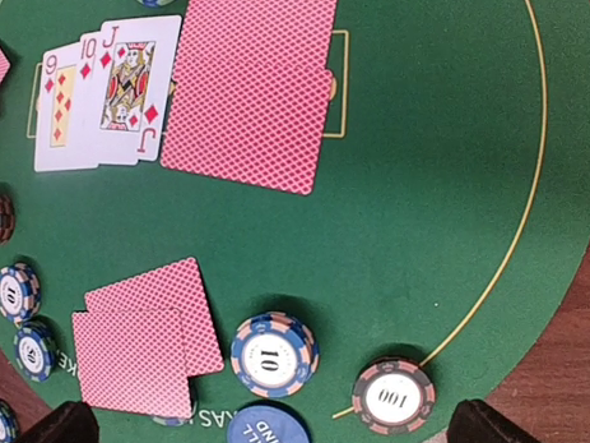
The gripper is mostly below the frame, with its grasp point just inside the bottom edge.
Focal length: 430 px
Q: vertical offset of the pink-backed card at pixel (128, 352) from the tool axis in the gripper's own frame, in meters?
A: down by 0.091 m
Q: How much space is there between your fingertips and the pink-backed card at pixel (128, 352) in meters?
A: 0.174 m
